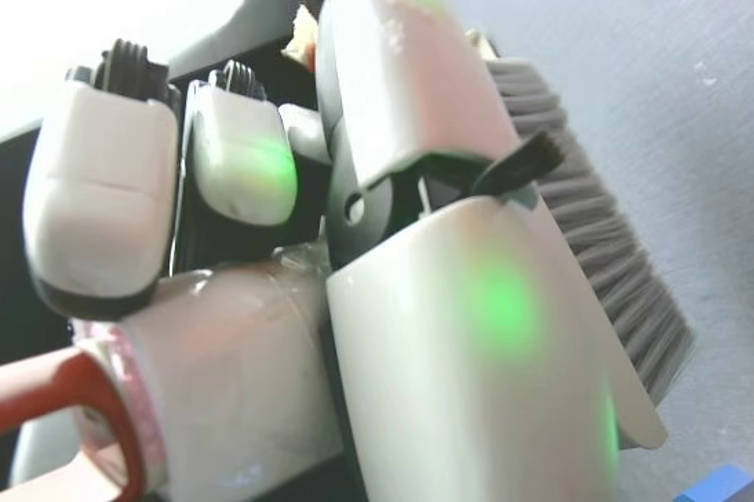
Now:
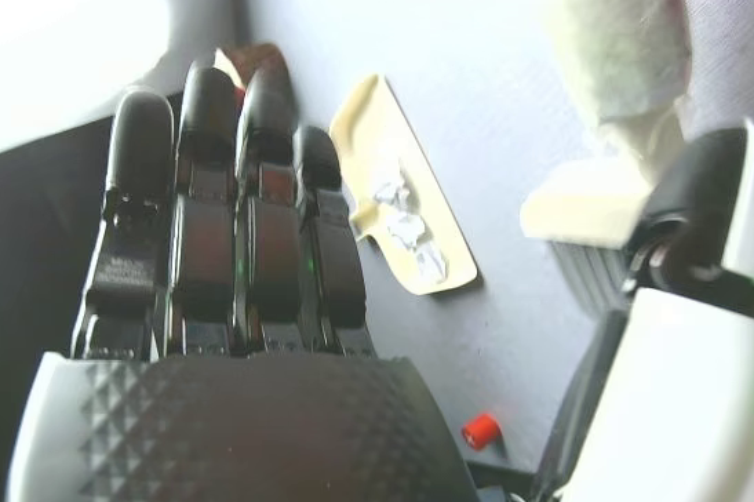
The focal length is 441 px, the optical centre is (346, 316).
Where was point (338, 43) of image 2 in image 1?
[447, 1]
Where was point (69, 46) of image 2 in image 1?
[136, 1]
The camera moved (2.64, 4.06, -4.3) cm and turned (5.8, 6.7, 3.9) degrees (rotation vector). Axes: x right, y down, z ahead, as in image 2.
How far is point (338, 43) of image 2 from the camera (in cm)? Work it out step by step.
Match in image 1: (447, 1)
Lens distortion: too large to triangulate
Depth by eye ~ 36.3 cm
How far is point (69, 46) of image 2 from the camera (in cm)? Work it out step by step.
Match in image 1: (136, 1)
Lens distortion: too large to triangulate
Depth by eye ~ 40.2 cm
